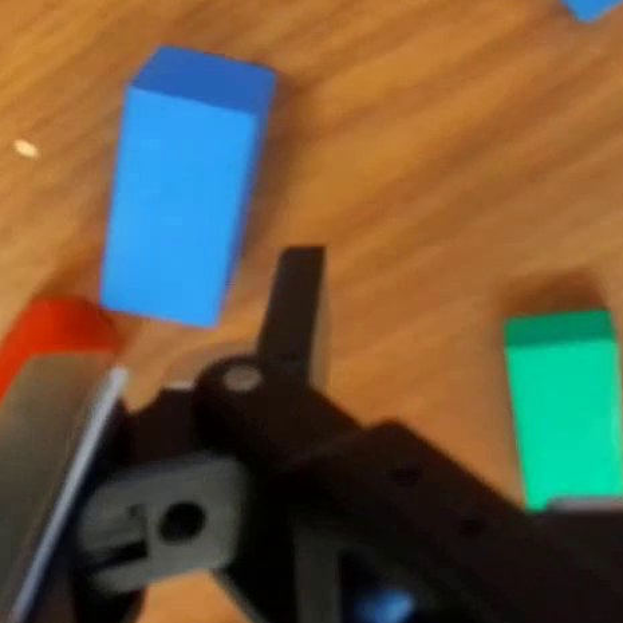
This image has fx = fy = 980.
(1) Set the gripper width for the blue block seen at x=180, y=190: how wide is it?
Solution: 3.1 cm
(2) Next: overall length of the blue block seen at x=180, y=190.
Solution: 6.5 cm
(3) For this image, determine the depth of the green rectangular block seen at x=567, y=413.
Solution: 26.6 cm
